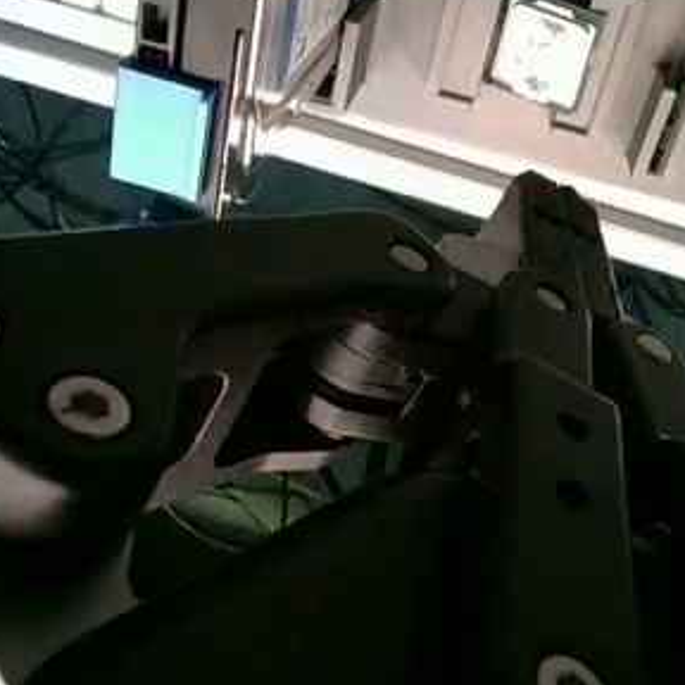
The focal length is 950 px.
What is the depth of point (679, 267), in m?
0.387
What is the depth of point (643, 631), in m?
0.084
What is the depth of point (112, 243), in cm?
9.0
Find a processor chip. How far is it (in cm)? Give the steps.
Location: (545, 46)
Opposite edges: (526, 98), (558, 3)
Size in the image = sqrt((558 - 526)^2 + (98 - 3)^2) = 100 px
Physical size ≈ 3.4 cm
Depth = focal length * physical size / size in the image = 950 * 3.4 / 100 = 32.3 cm
